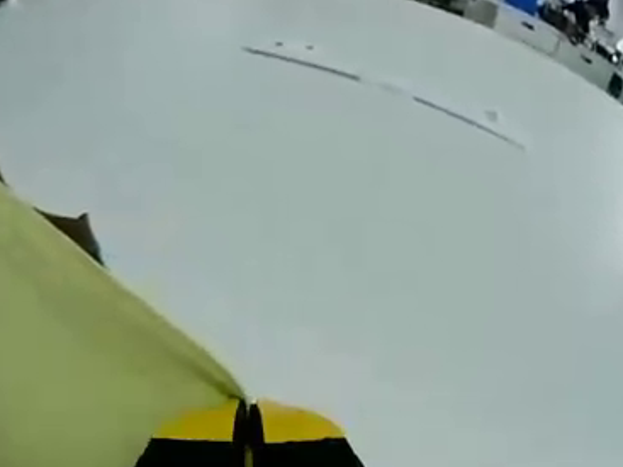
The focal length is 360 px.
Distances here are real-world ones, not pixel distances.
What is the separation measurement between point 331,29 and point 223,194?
348 millimetres

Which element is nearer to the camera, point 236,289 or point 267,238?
point 236,289

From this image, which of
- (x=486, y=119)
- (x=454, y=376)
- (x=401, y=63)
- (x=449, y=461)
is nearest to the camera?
(x=449, y=461)

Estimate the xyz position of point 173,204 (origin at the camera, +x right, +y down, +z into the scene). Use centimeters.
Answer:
(-7.2, -1.6, 18.0)

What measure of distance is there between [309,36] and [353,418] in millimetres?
405

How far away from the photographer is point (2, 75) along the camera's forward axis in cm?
29.9

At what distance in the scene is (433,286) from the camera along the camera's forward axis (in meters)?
0.168

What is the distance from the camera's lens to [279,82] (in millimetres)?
290

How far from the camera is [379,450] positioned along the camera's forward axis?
0.373ft

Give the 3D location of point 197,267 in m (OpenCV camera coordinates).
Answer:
(-0.051, 0.015, 0.156)

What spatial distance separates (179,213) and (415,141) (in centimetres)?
17.2

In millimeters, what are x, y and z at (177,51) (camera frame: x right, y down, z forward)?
(-134, -195, 327)

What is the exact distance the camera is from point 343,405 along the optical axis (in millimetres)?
124

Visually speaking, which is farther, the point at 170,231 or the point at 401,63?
the point at 401,63

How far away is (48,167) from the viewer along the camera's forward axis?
190 millimetres

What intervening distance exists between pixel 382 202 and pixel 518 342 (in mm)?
106

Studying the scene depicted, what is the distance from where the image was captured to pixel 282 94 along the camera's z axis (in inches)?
10.79

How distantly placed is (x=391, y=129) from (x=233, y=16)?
333 mm

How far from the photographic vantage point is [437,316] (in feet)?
0.512

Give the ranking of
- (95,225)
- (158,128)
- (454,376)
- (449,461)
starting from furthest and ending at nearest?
(158,128), (95,225), (454,376), (449,461)

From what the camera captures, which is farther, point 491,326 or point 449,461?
point 491,326

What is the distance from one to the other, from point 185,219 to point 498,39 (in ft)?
2.427

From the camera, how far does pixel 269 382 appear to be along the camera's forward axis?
126 mm
